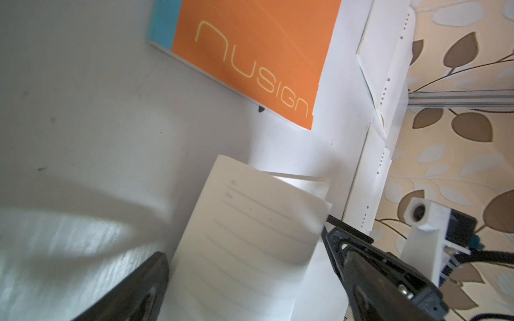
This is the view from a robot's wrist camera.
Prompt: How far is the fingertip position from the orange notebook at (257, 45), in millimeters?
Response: I'd put it at 129 mm.

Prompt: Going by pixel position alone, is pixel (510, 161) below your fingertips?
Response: No.

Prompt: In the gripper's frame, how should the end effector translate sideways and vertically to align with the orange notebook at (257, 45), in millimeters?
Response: Go 1 mm to the right and 99 mm up.

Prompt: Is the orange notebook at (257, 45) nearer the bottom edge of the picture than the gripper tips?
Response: No.

